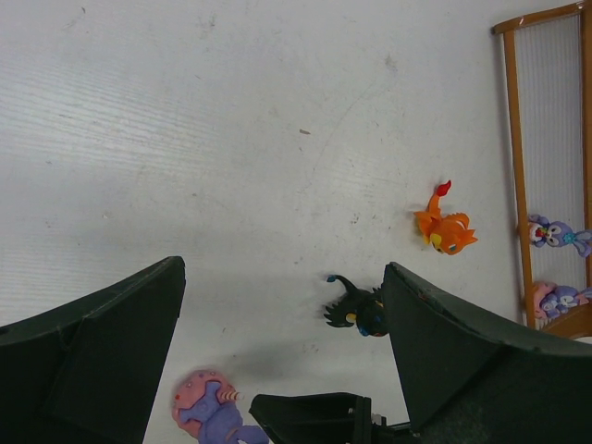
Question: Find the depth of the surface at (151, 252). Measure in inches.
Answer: I'd estimate 12.3 in.

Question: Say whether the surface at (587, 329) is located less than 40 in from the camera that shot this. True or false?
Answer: true

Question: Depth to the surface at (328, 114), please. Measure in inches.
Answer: 14.5 in or so.

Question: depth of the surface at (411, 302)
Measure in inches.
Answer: That's 4.3 in.

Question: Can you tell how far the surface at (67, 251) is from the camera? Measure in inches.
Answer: I'd estimate 11.2 in.

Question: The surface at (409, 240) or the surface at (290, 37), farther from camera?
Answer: The surface at (409, 240) is further away.

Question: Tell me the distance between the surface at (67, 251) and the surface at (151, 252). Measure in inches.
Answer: Best guess: 2.4 in.

